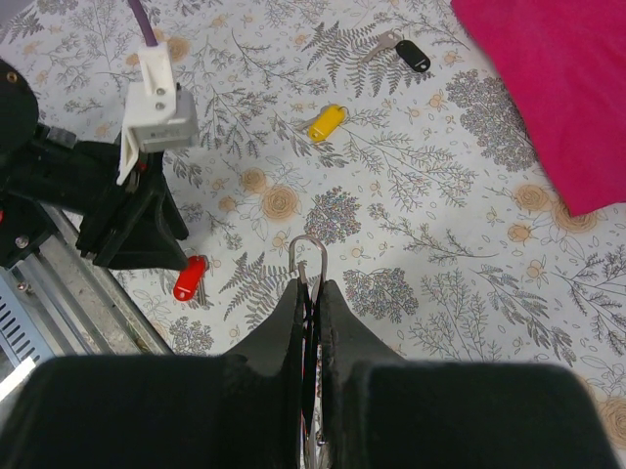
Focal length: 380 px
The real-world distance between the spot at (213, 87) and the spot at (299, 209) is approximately 196 millimeters.
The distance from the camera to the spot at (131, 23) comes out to 509 millimeters.
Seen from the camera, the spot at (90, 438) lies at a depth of 30 millimeters.
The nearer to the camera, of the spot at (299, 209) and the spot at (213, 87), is the spot at (299, 209).
